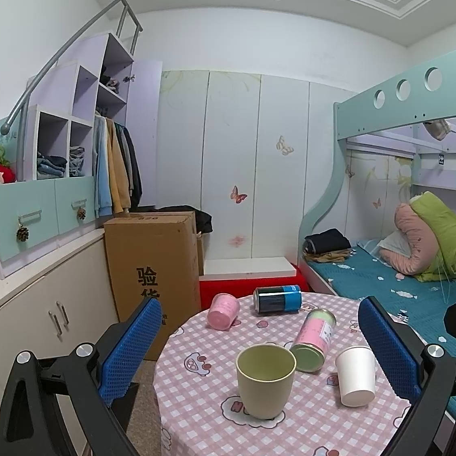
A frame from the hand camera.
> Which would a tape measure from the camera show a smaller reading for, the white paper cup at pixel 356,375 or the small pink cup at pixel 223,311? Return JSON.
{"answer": "the white paper cup"}
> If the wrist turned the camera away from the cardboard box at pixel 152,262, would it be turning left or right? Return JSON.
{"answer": "right"}
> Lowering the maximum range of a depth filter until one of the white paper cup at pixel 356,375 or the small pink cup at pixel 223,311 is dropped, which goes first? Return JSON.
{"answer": "the small pink cup"}
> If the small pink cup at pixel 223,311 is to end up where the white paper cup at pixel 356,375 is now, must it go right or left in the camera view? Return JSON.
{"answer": "right"}
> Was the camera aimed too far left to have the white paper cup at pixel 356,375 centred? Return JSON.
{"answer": "yes"}
